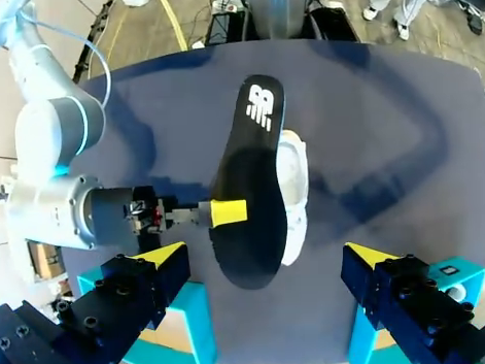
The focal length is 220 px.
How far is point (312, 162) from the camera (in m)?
0.50
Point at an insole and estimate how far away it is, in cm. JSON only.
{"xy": [253, 190], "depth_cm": 23.3}
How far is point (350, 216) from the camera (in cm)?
48.3
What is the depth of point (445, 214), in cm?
46.1
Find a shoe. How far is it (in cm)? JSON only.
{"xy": [298, 182], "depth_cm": 41.4}
